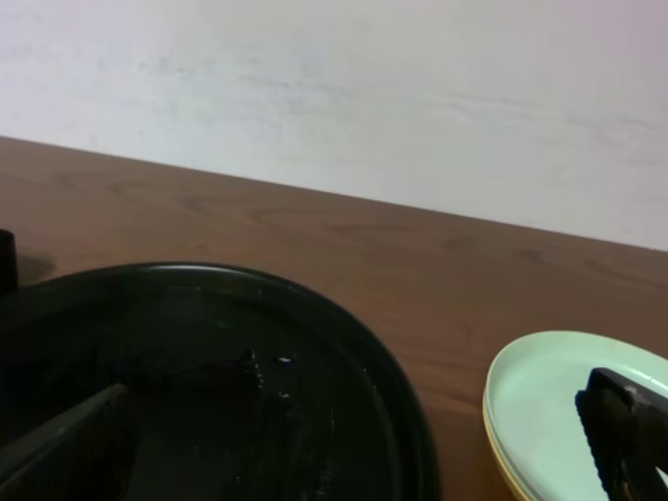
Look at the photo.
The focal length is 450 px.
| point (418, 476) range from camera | 10.6 in |
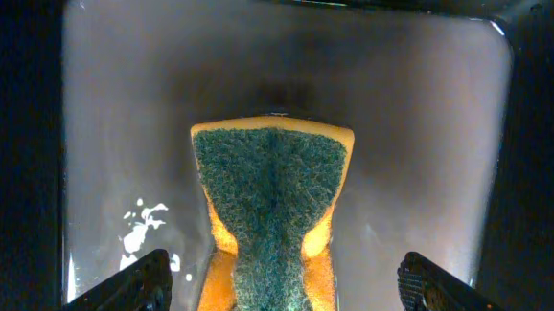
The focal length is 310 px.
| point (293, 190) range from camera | 3.8 in |
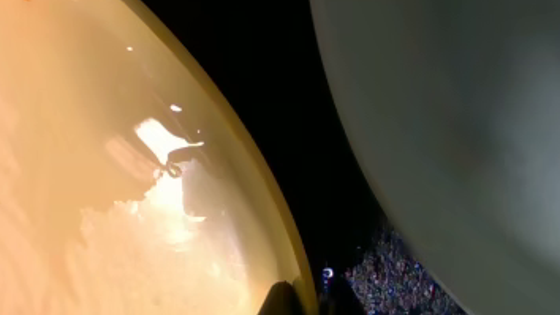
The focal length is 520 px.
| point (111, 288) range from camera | 4.4 in |
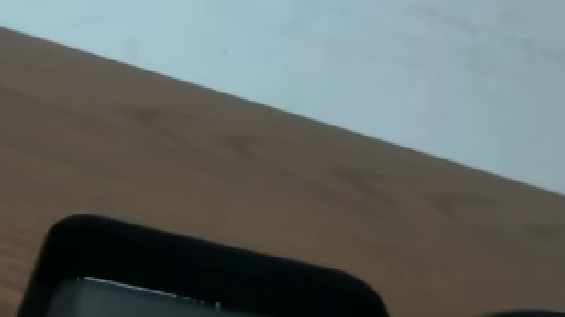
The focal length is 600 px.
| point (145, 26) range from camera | 23.0 in |
